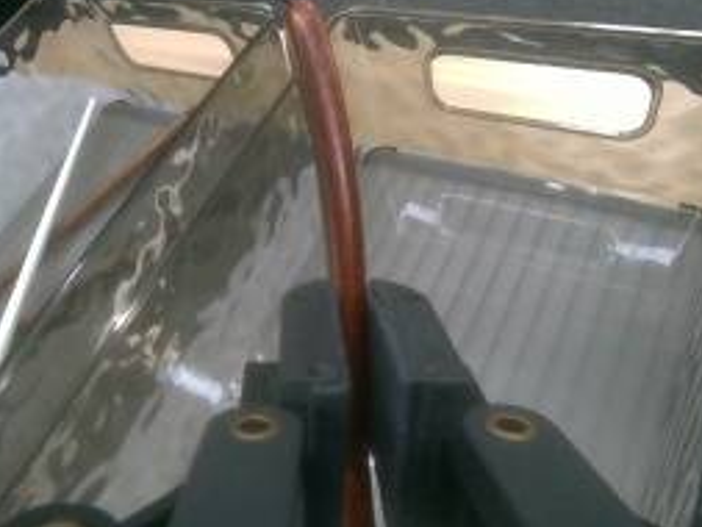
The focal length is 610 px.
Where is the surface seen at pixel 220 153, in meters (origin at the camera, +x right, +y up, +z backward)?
(-0.052, 0.043, -0.236)

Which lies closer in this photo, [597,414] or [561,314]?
[597,414]

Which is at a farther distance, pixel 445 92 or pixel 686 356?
pixel 445 92

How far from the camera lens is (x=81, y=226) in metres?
0.31

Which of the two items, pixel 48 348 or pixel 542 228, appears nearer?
pixel 48 348

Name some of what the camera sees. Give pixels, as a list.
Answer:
- reddish-brown wooden spoon [337,192]

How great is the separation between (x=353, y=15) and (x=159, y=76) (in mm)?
144

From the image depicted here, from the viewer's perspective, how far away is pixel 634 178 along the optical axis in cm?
25.3

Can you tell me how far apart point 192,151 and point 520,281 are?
0.14 m

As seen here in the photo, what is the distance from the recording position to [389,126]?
0.942 feet

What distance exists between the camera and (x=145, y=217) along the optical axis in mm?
210

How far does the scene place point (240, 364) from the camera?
0.805 ft

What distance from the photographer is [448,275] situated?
253 mm

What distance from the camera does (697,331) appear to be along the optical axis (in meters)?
0.21

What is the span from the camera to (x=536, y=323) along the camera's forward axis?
235mm

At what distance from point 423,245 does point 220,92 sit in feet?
0.34

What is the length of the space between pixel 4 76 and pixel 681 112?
1.017 ft

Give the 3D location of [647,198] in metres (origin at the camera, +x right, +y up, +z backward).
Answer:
(0.119, 0.026, -0.255)
